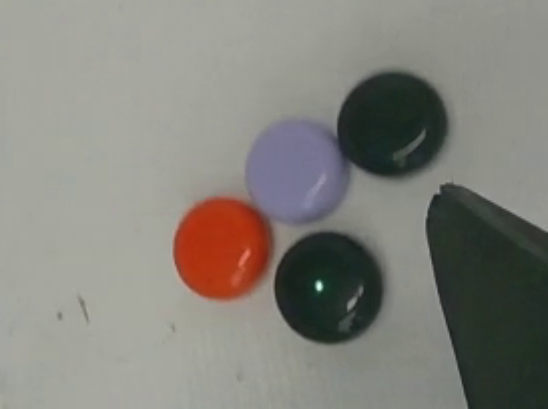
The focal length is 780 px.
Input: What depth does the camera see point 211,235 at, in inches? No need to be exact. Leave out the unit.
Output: 15
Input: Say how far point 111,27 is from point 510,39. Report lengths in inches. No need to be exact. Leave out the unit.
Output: 9
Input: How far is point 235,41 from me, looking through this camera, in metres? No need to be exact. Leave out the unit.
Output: 0.41
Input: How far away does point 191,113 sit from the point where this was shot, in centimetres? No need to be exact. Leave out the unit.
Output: 41
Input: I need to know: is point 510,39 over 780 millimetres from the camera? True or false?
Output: False
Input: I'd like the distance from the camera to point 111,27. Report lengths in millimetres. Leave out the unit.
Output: 445
